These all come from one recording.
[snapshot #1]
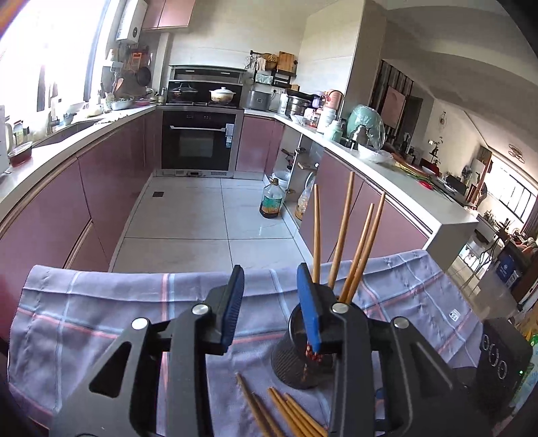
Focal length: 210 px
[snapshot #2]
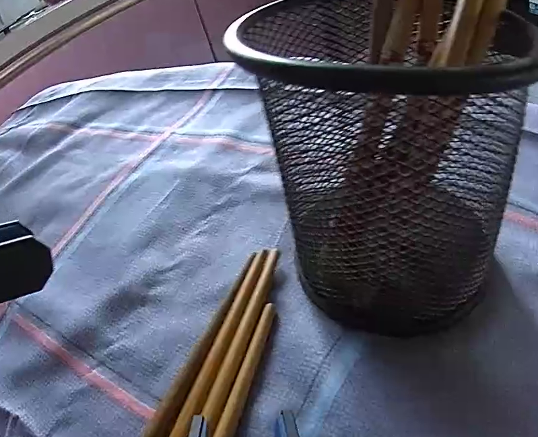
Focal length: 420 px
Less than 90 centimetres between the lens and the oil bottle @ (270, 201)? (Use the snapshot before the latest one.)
no

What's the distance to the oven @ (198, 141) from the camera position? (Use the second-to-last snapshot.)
196 centimetres

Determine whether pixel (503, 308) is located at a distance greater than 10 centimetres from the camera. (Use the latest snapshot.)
yes

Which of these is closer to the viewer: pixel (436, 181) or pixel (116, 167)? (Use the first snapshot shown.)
pixel (116, 167)

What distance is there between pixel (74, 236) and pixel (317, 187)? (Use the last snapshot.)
17 centimetres

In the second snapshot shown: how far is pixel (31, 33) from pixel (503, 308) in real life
80 centimetres

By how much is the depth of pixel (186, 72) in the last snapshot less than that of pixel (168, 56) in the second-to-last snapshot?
134 centimetres

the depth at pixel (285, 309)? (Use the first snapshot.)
28 centimetres

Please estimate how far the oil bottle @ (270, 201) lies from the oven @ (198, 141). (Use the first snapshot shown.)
102 centimetres

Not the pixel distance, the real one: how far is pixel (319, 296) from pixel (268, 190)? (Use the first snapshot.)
163 centimetres

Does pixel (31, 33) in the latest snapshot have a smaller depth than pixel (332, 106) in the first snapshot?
yes

